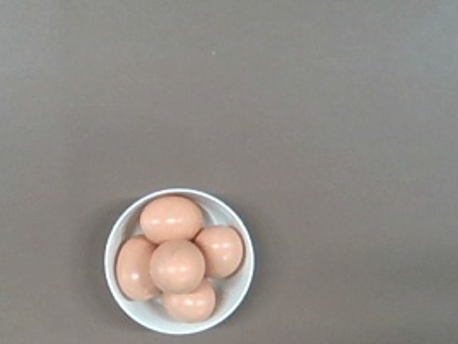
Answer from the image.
For the brown egg at pixel x=178, y=266, the width is 0.043 meters.
The segment joining the brown egg at pixel x=178, y=266 and the white bowl at pixel x=231, y=288 has a length of 0.062 meters.
In this image, the depth of the brown egg at pixel x=178, y=266 is roughly 0.506 meters.
